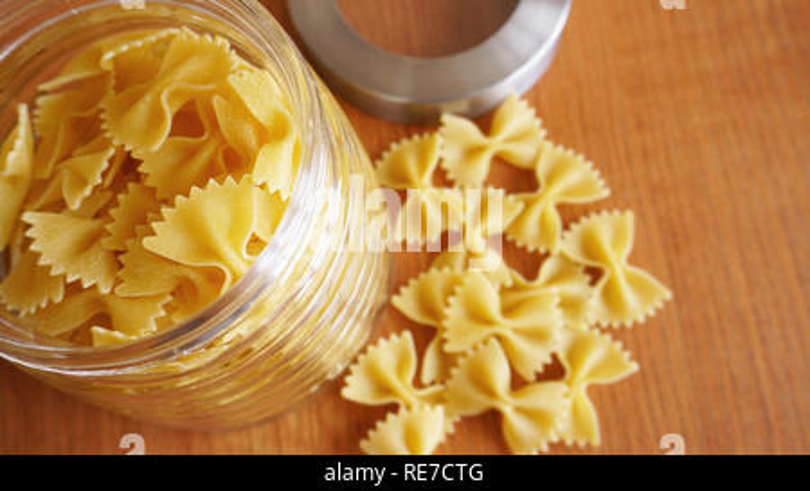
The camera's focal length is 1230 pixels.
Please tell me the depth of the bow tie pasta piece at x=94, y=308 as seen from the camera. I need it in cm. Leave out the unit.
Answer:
35.4
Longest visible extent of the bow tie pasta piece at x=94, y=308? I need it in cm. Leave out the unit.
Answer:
4.0
